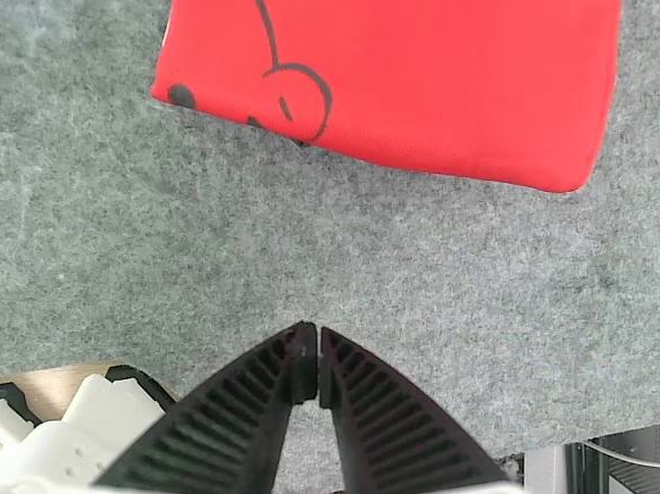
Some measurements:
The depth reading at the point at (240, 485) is 8 cm.
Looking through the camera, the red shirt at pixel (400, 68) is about 16 cm away.
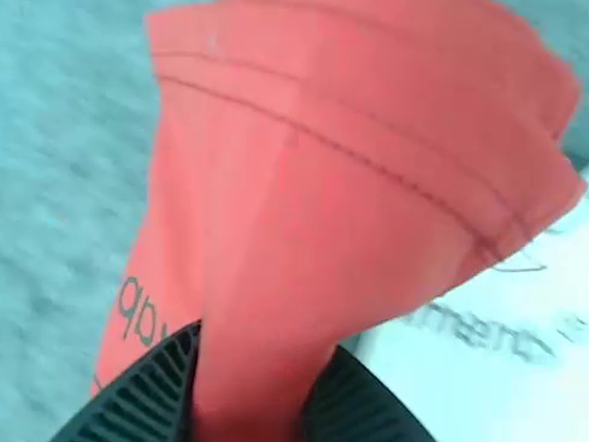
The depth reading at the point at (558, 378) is 23 cm.
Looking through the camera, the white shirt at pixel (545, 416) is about 23 cm away.
